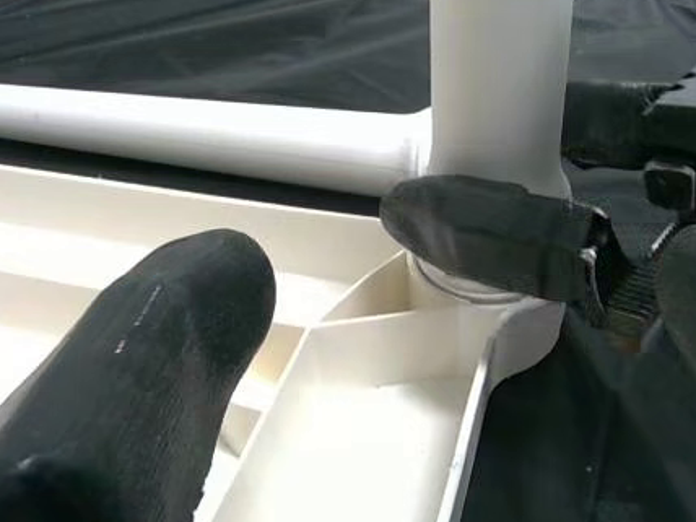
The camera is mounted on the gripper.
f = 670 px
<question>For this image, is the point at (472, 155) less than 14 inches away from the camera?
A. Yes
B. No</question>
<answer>A. Yes</answer>
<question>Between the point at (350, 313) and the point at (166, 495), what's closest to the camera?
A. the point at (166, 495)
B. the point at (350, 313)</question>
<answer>A. the point at (166, 495)</answer>
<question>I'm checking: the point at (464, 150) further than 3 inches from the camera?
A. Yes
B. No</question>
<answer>A. Yes</answer>
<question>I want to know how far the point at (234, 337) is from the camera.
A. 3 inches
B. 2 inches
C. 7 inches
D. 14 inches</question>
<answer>A. 3 inches</answer>
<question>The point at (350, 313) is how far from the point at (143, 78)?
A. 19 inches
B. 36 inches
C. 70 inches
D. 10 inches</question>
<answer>D. 10 inches</answer>
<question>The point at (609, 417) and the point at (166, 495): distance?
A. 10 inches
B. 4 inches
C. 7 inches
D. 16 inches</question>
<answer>C. 7 inches</answer>
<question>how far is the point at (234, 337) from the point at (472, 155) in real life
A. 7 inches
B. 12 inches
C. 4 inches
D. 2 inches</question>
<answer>C. 4 inches</answer>
